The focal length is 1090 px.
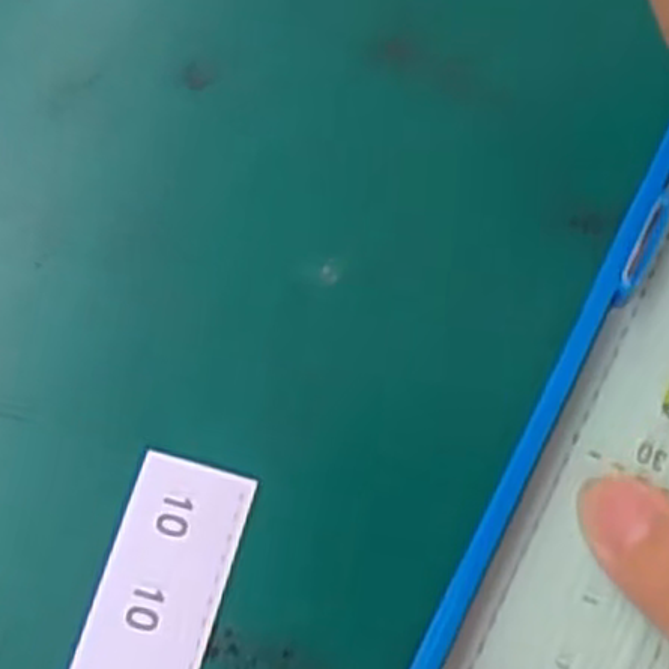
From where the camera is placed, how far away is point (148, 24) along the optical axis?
197 millimetres

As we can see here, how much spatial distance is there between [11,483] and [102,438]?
16 mm

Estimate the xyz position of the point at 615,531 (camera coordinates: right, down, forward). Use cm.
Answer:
(3.9, 2.7, 15.9)

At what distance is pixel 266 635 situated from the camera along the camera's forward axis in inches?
6.60

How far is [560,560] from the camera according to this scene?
0.165 metres

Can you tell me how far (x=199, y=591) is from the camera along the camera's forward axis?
0.168m

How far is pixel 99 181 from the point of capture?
18.7 centimetres

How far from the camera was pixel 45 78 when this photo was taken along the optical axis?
194 millimetres

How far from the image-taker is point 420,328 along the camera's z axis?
18.2 centimetres

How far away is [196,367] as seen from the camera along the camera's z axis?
178 millimetres

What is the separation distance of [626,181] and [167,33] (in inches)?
3.40

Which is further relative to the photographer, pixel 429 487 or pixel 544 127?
pixel 544 127

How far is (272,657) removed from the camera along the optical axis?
0.167m

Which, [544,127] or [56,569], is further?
[544,127]

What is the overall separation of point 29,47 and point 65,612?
10.0 centimetres

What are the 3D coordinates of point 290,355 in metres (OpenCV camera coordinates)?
(-0.007, 0.003, 0.179)

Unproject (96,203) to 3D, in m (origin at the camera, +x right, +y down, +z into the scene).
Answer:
(-0.041, -0.023, 0.186)

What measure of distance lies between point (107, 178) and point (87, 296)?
0.072 ft

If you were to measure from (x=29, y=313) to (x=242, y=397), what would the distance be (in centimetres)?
3.8

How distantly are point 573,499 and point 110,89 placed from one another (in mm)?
105
